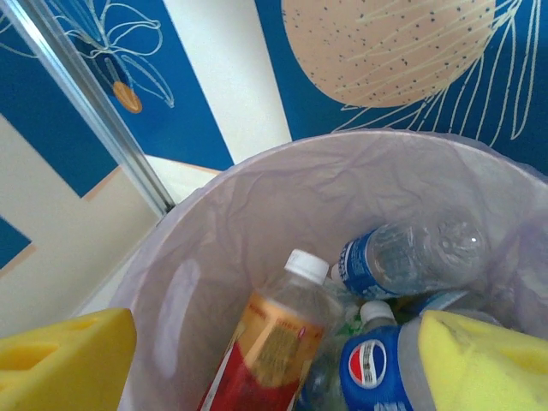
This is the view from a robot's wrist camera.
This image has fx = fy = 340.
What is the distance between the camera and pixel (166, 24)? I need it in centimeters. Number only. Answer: 39.7
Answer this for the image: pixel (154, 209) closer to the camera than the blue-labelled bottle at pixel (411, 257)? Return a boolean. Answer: false
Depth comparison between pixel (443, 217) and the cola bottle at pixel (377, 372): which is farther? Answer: pixel (443, 217)
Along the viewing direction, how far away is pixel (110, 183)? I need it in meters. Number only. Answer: 0.677
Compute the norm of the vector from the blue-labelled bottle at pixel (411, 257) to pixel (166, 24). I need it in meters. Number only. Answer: 0.372
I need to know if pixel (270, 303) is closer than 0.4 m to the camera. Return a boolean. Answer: true
